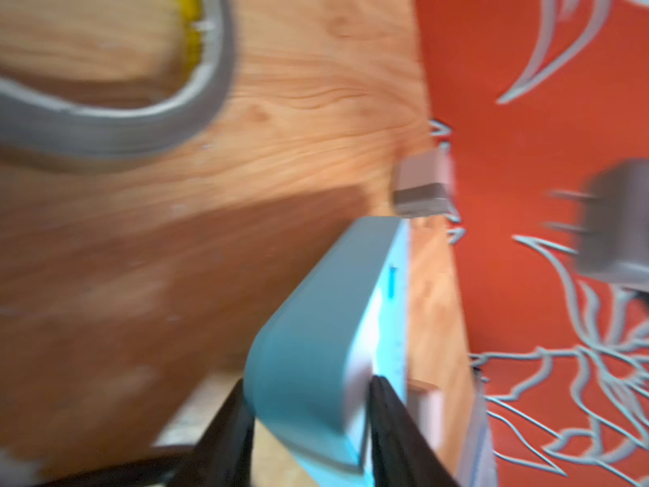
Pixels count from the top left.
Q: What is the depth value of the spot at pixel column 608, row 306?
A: roughly 36.4 cm
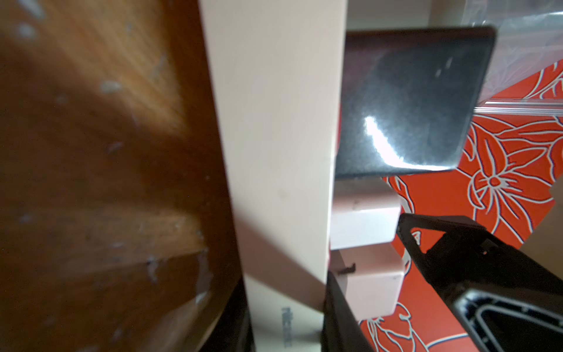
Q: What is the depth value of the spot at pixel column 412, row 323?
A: roughly 56.7 cm
